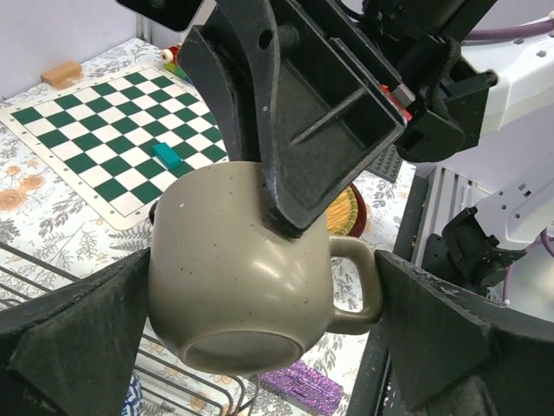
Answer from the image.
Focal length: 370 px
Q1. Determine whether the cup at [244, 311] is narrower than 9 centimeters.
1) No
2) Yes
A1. 2)

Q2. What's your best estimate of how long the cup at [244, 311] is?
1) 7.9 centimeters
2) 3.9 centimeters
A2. 1)

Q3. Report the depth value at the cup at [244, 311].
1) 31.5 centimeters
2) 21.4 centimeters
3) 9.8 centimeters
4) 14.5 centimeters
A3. 3)

